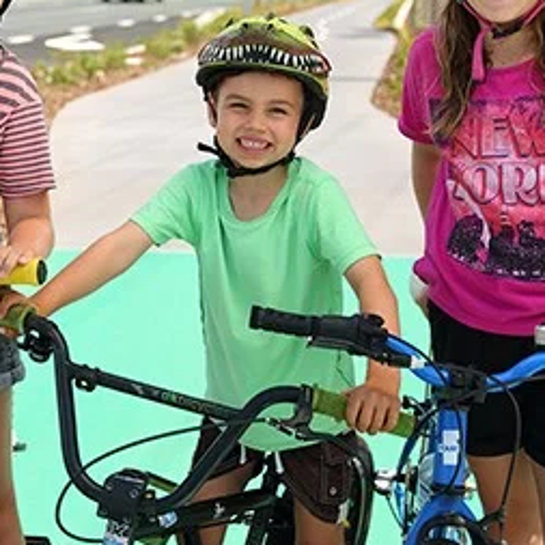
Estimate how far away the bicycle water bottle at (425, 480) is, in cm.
219.7
